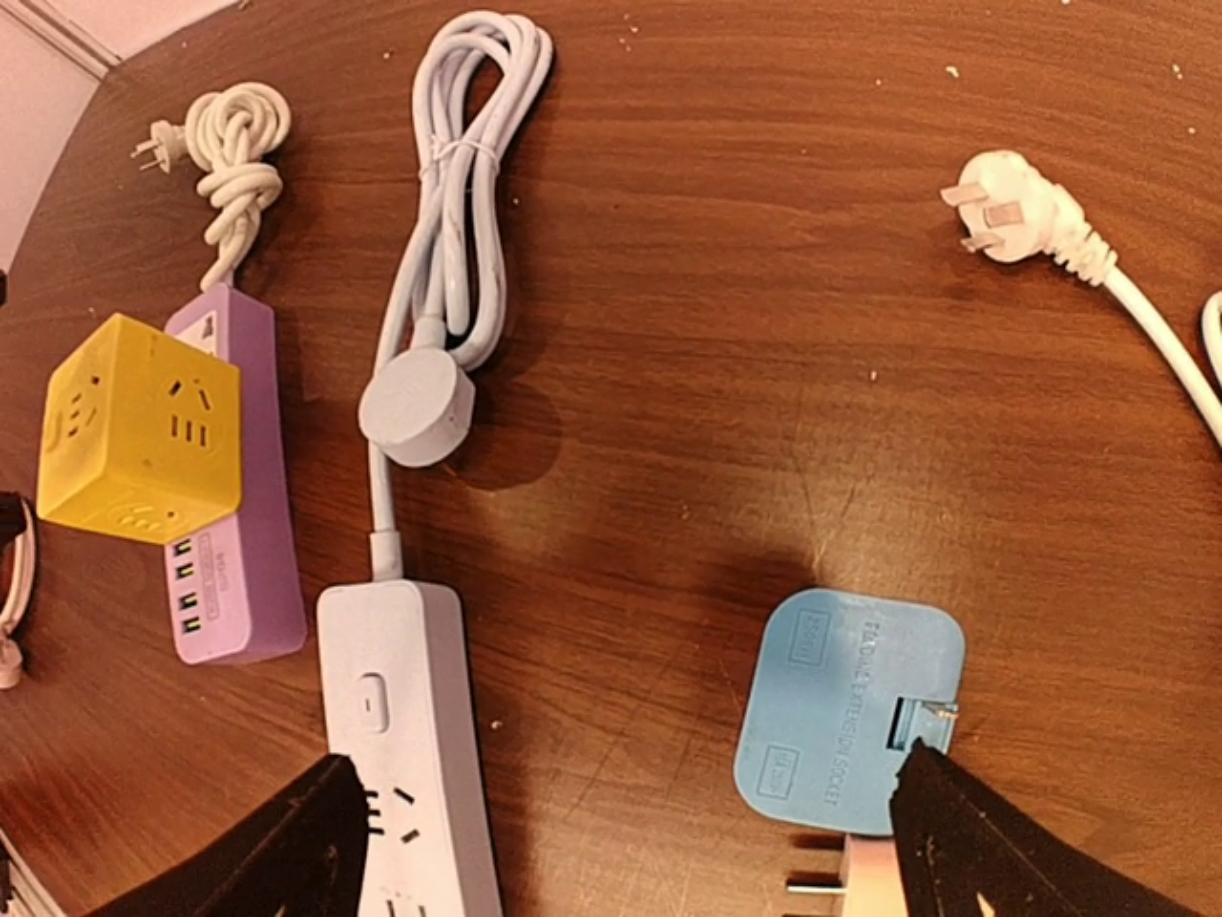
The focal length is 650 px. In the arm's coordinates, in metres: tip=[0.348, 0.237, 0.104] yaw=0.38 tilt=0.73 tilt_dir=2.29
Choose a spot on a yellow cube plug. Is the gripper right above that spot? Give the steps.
Yellow cube plug: pixel (142, 421)
Going straight down, the gripper lands at: (721, 719)
Gap right in the image ≈ -0.163 m
Gap up in the image ≈ 0.085 m
Image right, in the arm's axes = (cos(yaw), sin(yaw)) = (cos(0.38), sin(0.38)) = (0.929, 0.371)
Image up, in the arm's axes = (-sin(yaw), cos(yaw)) = (-0.371, 0.929)
Move = gap right * image right + gap up * image up = -0.163 * (0.929, 0.371) + 0.085 * (-0.371, 0.929) = (-0.183, 0.018) m
New position = tip + move = (0.348, 0.237) + (-0.183, 0.018) = (0.165, 0.255) m
Distance to move = sqrt((-0.183)^2 + 0.018^2) = 0.184 m
Lined up (within 0.02 m)? 0.184 >= 0.02, so no
